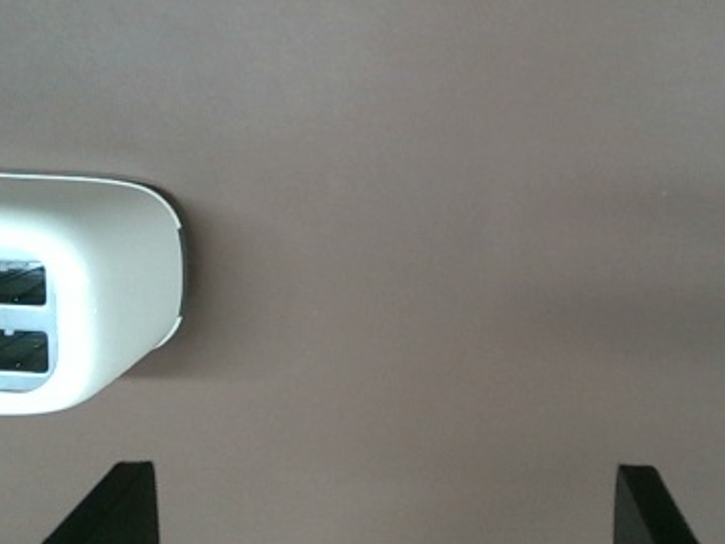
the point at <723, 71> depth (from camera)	55.7 centimetres.
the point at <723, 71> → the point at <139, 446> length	55.4 centimetres.
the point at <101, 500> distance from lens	14.0 centimetres.
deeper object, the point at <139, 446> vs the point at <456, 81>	The point at <139, 446>.
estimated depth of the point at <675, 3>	55.0 centimetres.
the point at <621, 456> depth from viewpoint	63.1 centimetres.
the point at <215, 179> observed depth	61.6 centimetres.
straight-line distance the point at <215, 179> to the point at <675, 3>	37.6 centimetres.
